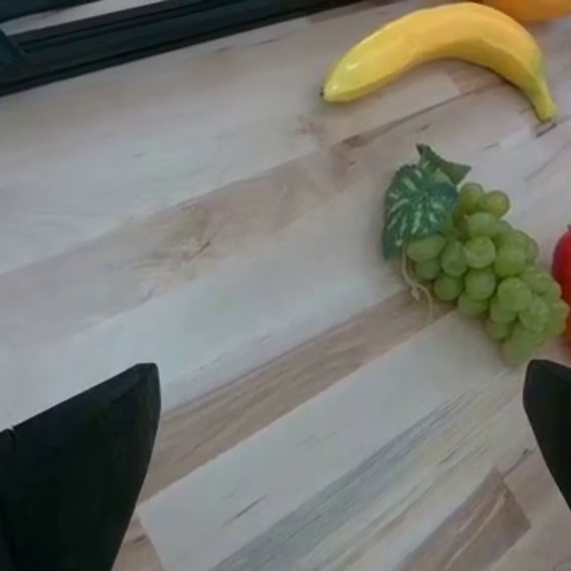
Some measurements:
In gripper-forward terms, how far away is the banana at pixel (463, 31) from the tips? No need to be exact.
0.31 metres
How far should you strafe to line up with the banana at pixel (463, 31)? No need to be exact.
Right by 0.11 metres
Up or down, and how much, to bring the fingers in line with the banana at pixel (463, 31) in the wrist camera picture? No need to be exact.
Up by 0.11 metres
